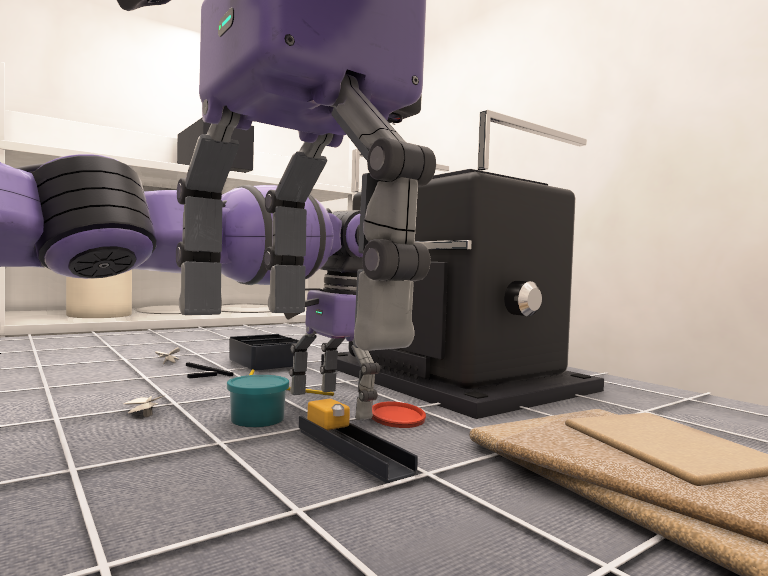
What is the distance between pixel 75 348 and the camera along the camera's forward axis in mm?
1206

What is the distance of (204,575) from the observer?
0.361 meters

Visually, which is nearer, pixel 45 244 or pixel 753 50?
pixel 45 244

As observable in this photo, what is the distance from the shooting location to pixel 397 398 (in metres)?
0.860

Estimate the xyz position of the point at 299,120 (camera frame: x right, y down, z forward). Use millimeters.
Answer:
(-42, -83, 254)

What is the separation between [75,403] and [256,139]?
1770mm

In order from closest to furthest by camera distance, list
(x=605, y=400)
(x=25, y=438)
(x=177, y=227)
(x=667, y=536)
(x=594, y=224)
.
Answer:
(x=667, y=536) < (x=177, y=227) < (x=25, y=438) < (x=605, y=400) < (x=594, y=224)

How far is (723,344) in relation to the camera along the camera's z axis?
1294 mm

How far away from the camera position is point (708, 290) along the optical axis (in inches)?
52.01

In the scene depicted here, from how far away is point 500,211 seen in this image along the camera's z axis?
83.4cm

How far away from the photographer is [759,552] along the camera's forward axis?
368mm

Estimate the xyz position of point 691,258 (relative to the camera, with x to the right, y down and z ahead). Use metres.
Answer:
(0.809, -0.078, 1.354)

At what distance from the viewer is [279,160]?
2.294 meters

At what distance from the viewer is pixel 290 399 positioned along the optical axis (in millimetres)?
833

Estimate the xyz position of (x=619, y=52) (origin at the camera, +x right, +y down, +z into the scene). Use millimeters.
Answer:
(692, -692, 1511)

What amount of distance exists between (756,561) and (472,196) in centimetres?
57.0

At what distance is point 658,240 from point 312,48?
1.453 meters

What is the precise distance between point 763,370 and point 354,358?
3.212ft

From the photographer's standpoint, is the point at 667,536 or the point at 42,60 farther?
the point at 42,60

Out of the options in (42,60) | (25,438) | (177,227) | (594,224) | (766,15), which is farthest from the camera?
(42,60)

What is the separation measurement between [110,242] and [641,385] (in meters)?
0.967

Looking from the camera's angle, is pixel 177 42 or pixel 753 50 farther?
pixel 177 42

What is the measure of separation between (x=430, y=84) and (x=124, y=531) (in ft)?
6.884
